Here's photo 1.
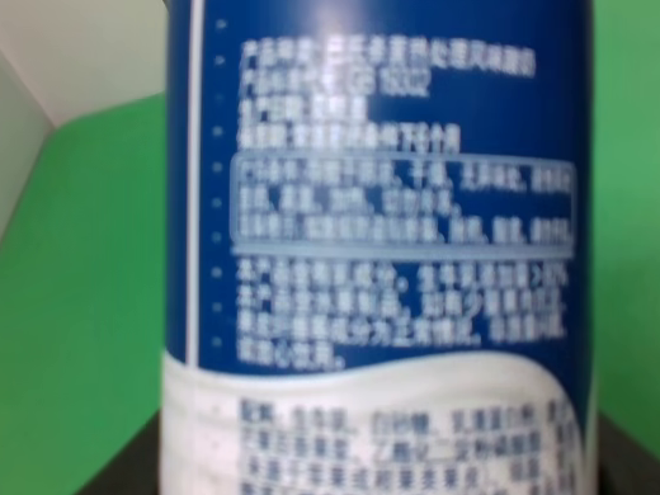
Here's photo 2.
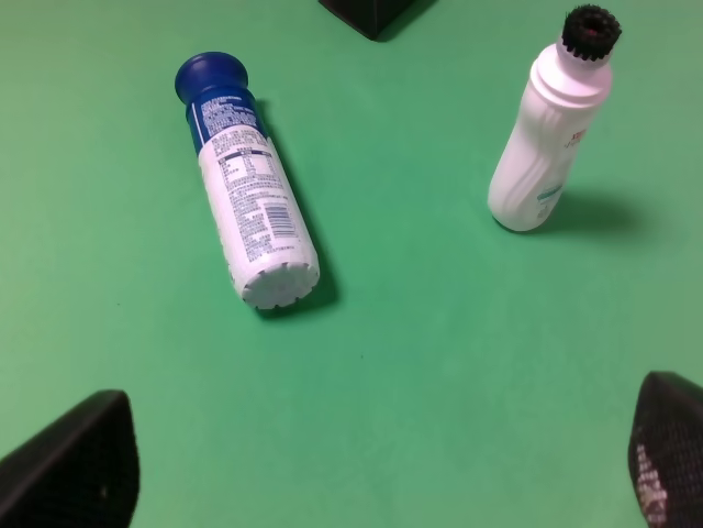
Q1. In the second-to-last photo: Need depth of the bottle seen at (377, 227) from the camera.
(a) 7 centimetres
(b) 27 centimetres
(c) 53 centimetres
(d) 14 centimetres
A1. a

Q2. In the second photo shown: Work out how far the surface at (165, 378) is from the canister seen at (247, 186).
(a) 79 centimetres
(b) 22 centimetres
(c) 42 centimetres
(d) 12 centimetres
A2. d

